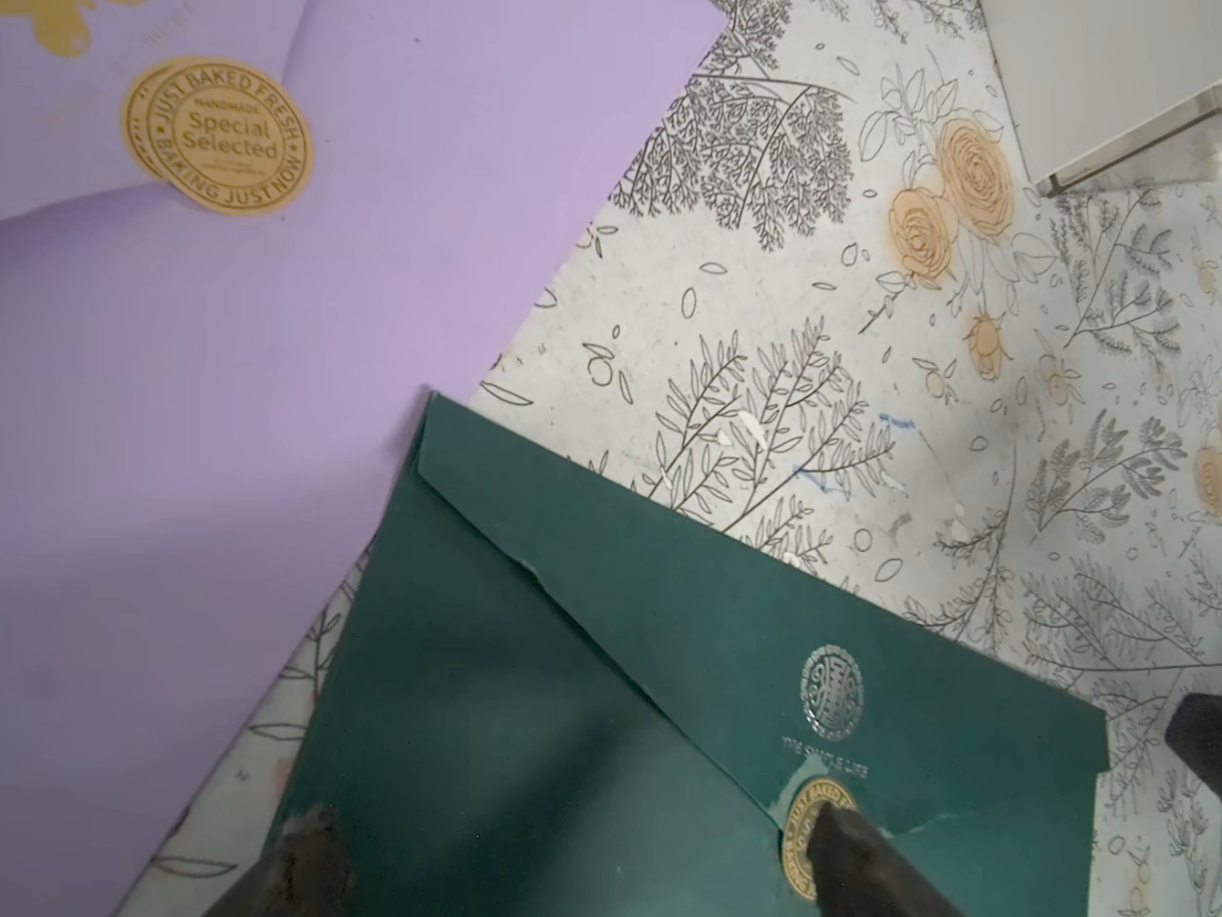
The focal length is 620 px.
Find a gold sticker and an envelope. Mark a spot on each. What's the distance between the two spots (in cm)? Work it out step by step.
Gold sticker: pixel (213, 123), depth ≈ 10.2 cm
Envelope: pixel (572, 731), depth ≈ 11.5 cm
Offset across the image ≈ 11.6 cm
Depth offset = 11.5 - 10.2 = 1.3 cm
Straight-line distance = sqrt(offset across the image^2 + depth offset^2) = sqrt(11.6^2 + 1.3^2) = 11.7 cm
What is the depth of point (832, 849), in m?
0.089
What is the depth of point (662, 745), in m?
0.123
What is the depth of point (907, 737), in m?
0.155
